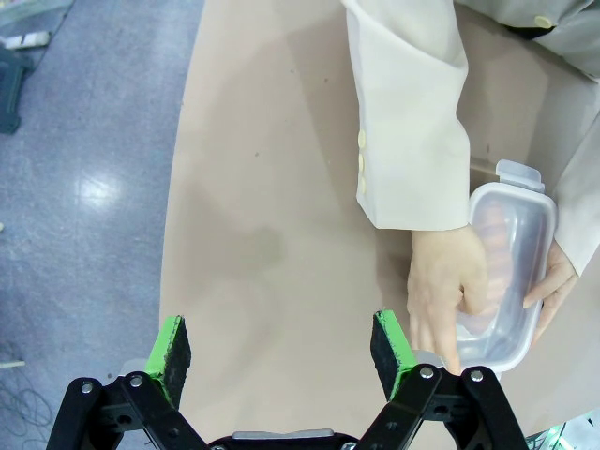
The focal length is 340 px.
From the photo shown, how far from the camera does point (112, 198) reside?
3.489 ft

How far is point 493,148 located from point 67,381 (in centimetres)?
165.8

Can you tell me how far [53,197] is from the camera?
1.042 metres

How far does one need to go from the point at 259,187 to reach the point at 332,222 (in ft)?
0.246

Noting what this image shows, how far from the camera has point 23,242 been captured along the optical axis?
1.049 metres

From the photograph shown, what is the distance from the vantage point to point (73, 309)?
1097 millimetres

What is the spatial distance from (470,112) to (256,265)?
10.81 inches

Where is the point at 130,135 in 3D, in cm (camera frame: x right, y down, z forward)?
(-58.5, -32.6, 104.6)

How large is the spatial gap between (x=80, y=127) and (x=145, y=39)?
15.70 inches

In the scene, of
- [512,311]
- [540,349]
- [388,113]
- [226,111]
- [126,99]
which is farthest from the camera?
[126,99]

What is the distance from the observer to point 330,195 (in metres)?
0.313

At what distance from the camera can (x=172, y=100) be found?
1048 millimetres

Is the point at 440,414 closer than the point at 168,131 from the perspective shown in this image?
Yes

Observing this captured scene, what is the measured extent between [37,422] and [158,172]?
150.5 cm

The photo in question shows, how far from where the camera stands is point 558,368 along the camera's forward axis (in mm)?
397

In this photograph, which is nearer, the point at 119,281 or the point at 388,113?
the point at 388,113

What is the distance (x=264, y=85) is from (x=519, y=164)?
284 mm

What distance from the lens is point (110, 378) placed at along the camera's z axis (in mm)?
1146

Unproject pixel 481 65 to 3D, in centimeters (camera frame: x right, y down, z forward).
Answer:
(20.4, -18.5, 31.3)

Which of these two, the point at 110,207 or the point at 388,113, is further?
the point at 110,207

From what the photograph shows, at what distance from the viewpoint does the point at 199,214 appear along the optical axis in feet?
0.985

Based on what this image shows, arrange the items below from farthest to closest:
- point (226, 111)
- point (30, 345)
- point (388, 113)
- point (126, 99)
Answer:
point (30, 345), point (126, 99), point (226, 111), point (388, 113)

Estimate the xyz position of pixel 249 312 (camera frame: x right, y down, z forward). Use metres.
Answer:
(-0.048, 0.080, 0.320)
